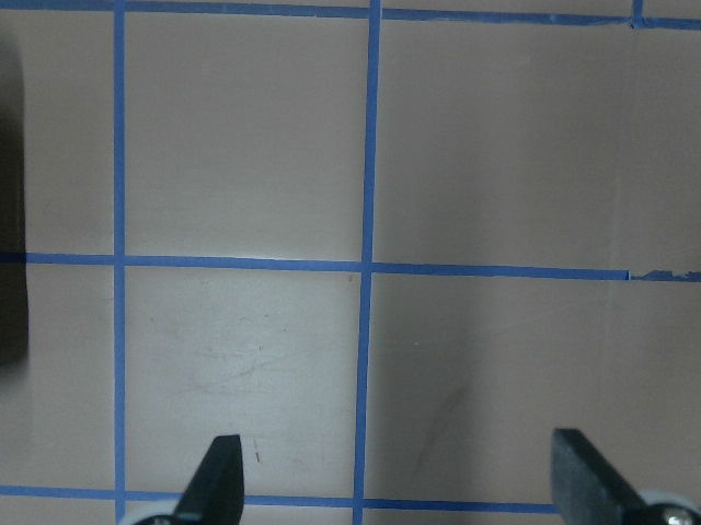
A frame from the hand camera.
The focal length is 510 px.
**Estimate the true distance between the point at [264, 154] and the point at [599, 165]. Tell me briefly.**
Around 0.317 m.

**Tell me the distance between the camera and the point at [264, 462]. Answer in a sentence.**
The depth is 0.504 m.

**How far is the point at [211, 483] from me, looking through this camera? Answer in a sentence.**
It's roughly 0.118 m from the lens.

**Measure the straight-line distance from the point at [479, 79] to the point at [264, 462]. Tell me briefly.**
0.425 m

